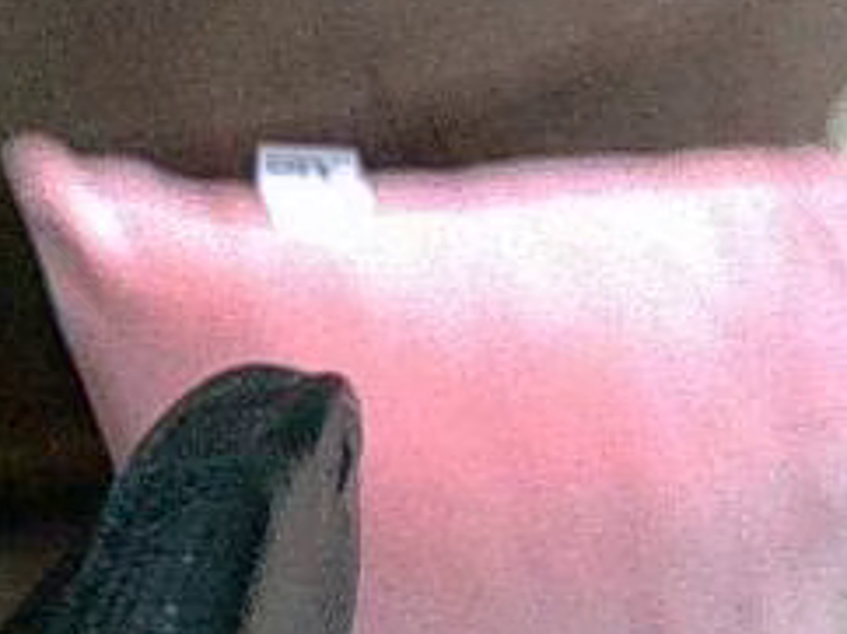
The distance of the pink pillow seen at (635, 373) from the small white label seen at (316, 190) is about 0.11 m.
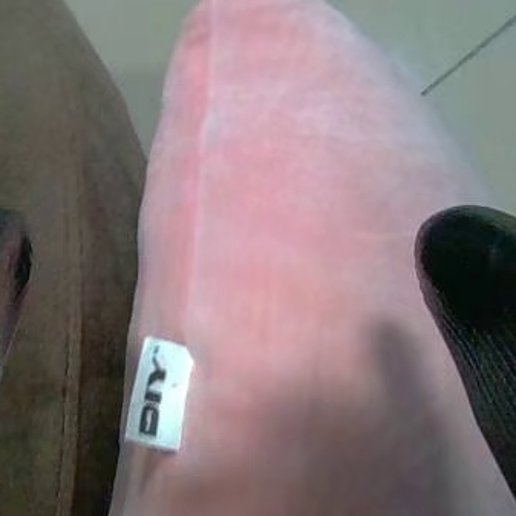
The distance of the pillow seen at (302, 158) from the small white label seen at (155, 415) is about 0.09 m.
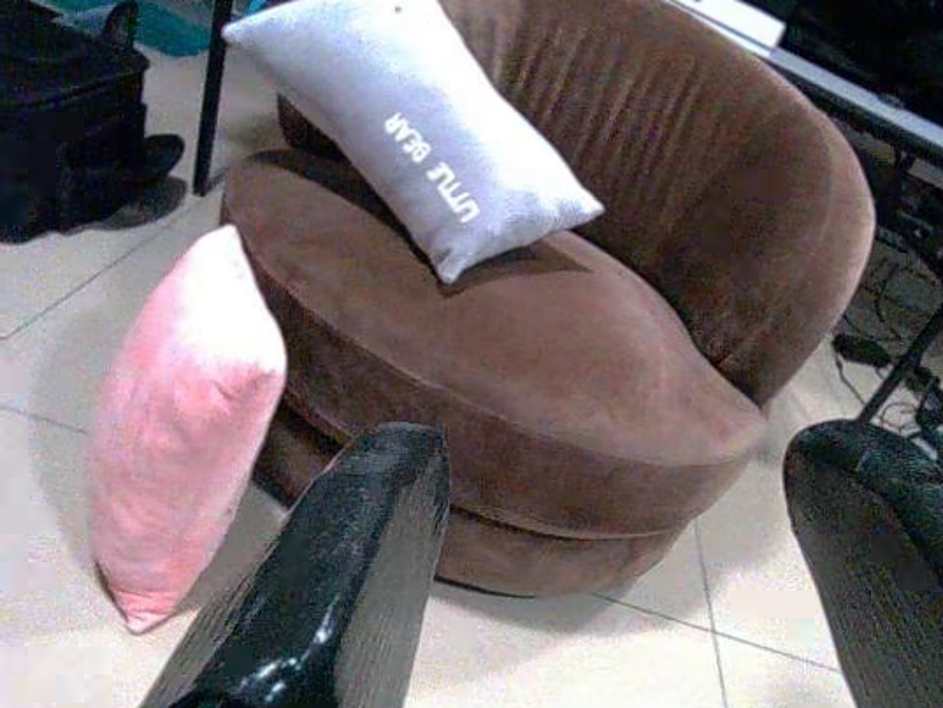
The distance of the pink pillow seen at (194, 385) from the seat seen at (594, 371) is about 0.40 m.
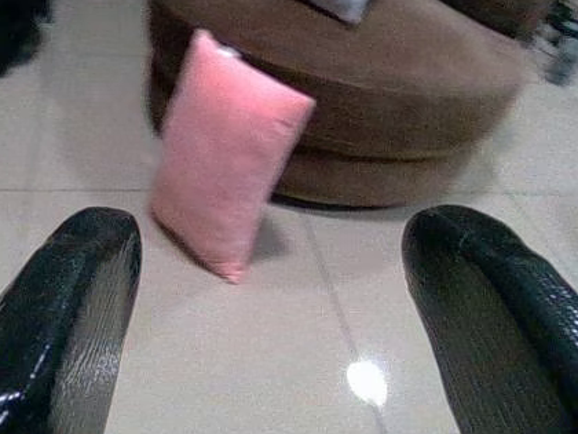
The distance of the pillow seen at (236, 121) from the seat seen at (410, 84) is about 0.31 m.
